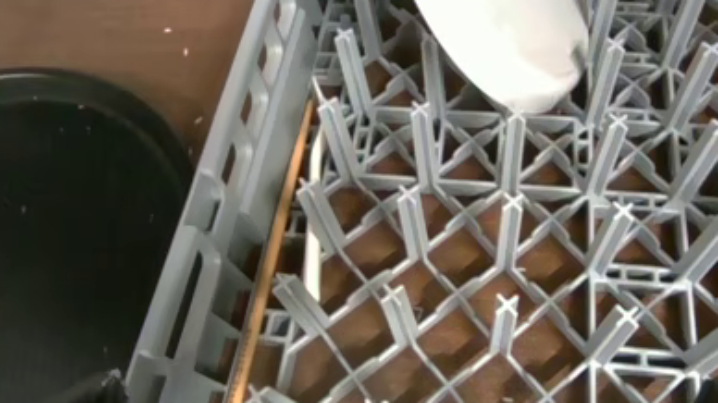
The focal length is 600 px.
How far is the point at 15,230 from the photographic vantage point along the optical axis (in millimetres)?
447

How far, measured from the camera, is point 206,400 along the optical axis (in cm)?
33.8

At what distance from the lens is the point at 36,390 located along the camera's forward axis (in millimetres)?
388

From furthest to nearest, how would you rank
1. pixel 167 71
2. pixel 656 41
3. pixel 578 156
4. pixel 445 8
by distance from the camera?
1. pixel 167 71
2. pixel 656 41
3. pixel 578 156
4. pixel 445 8

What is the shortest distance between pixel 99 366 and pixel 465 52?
292 millimetres

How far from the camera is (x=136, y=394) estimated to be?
0.915 ft

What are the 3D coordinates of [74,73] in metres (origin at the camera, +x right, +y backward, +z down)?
(-0.220, -0.486, -0.101)

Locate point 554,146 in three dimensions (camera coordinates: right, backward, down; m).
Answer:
(0.128, -0.381, -0.036)

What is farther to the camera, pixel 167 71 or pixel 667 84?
pixel 167 71

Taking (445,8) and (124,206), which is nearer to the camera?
(445,8)

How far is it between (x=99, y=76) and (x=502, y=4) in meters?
0.348

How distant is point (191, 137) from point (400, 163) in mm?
164

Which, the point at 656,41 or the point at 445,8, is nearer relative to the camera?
the point at 445,8

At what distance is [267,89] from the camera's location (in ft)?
1.263

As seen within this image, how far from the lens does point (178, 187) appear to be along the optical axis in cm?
44.0

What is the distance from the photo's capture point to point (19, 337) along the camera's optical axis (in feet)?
1.335

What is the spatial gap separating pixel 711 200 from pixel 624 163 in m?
0.056

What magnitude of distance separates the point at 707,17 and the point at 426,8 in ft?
0.885

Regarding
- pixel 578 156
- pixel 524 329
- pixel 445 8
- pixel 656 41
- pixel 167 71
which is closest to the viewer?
pixel 445 8

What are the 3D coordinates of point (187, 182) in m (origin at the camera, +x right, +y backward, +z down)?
(-0.120, -0.438, -0.014)

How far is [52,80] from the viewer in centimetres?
49.1

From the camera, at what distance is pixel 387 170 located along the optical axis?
0.412 meters
